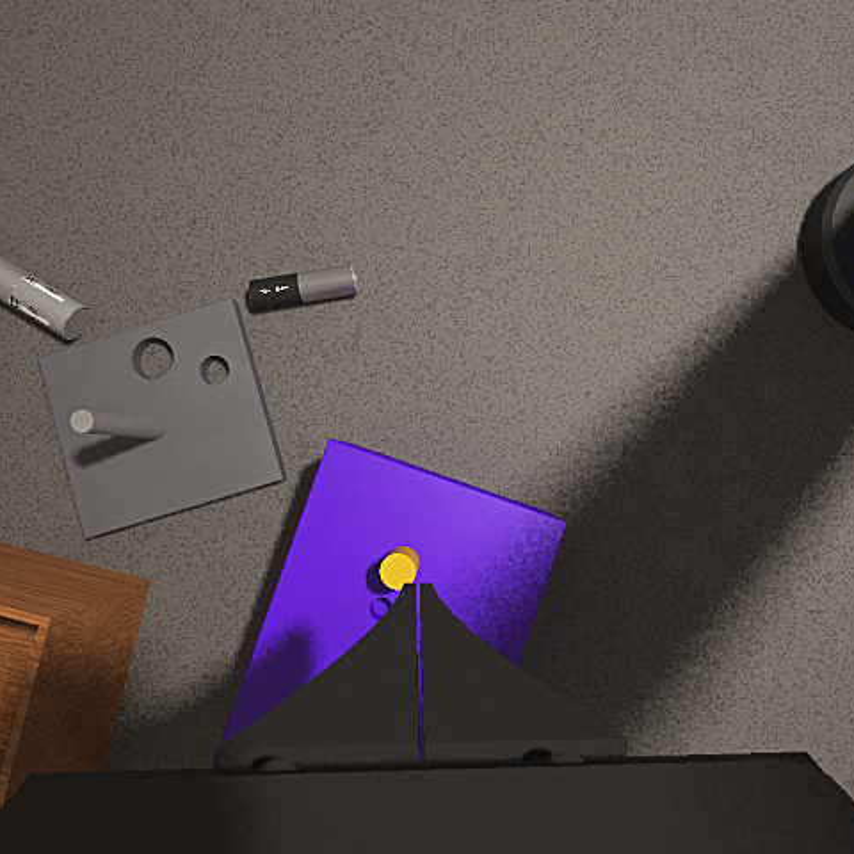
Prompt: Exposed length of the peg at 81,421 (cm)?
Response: 6.2 centimeters.

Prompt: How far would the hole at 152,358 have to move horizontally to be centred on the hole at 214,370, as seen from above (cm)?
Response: 3.1 centimeters.

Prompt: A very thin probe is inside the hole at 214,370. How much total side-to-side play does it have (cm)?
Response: 1.4 centimeters.

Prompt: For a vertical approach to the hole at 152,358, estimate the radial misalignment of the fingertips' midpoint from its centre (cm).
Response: 16.1 centimeters.

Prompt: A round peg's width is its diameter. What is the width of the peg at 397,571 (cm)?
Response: 1.3 centimeters.

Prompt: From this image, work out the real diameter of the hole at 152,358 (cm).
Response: 2.1 centimeters.

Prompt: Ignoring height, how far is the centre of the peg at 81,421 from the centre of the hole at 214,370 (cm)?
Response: 4.0 centimeters.

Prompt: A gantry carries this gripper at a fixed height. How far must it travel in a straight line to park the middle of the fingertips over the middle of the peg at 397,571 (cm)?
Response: 1.4 centimeters.

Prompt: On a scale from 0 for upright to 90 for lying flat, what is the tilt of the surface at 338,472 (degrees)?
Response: 90 degrees.

